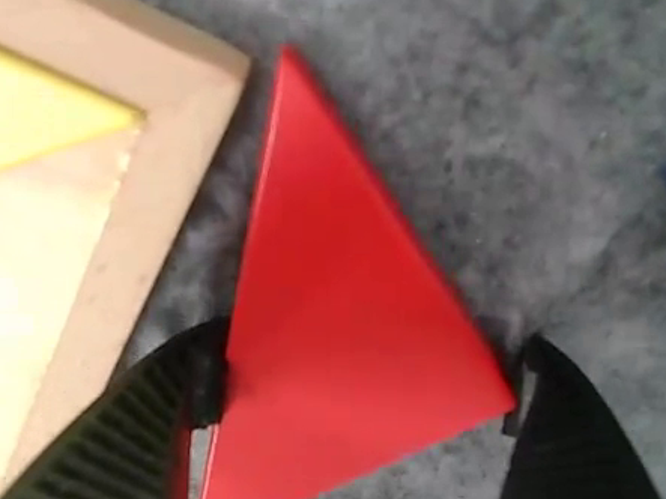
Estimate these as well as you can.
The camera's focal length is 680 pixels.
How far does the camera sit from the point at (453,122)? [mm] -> 96 mm.
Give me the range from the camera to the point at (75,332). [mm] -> I'd say 117 mm.
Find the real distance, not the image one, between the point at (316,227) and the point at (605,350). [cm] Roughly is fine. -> It comes to 6 cm.
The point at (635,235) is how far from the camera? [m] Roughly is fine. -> Its depth is about 0.11 m.
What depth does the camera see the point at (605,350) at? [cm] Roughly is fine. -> Around 12 cm.
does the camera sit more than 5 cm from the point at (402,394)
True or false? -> true
